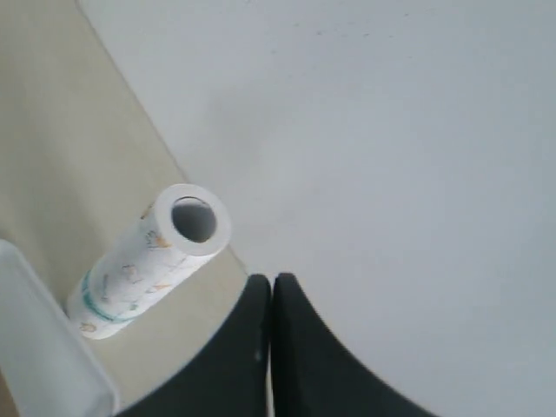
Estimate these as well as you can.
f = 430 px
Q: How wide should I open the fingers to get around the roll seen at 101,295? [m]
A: 0.076
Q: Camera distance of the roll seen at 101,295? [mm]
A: 472
